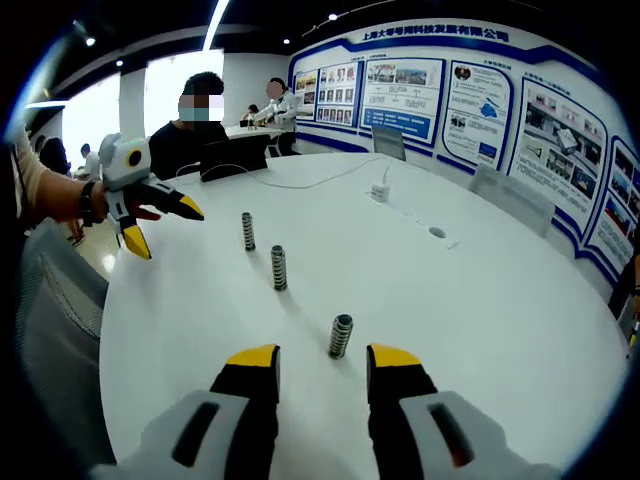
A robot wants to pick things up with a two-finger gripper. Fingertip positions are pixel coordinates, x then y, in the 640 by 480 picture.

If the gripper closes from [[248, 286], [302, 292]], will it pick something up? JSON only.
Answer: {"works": false, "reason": "misses"}

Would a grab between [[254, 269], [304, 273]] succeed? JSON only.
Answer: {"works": true}

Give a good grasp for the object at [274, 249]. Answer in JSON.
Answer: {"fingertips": [[267, 281], [289, 261]]}

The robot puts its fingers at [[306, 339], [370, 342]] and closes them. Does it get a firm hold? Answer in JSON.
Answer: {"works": true}

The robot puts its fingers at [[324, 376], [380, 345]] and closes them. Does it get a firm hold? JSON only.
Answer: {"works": false, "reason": "slips"}

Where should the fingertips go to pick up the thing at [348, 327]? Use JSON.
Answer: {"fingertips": [[318, 334], [359, 345]]}

